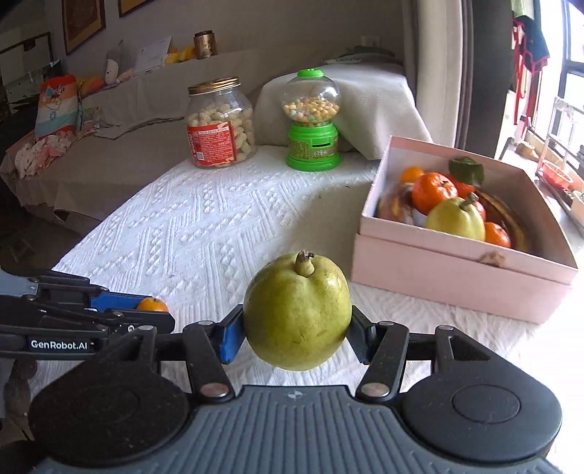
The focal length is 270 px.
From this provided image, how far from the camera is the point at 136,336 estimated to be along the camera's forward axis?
0.08 metres

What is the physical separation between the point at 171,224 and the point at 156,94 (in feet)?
4.09

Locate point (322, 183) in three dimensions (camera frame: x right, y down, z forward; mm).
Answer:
(38, -83, 360)

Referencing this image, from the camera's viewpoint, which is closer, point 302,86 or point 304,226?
point 304,226

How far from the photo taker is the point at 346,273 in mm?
235

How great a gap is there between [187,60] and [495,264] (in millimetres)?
1430

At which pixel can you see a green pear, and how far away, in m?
[296, 310], 0.102 m

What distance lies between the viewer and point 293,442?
4.0 centimetres

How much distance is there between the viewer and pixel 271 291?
105 mm

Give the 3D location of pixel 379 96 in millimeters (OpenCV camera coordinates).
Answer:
(124, -218, 342)

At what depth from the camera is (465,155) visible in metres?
0.28

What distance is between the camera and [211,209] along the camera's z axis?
0.33 metres

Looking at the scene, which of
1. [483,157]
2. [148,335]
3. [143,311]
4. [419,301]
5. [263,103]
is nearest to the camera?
[148,335]

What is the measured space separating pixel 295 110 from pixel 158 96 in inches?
47.00

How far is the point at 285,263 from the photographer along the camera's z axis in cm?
11.1

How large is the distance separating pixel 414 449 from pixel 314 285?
0.241ft

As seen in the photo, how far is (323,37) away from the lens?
0.92 metres
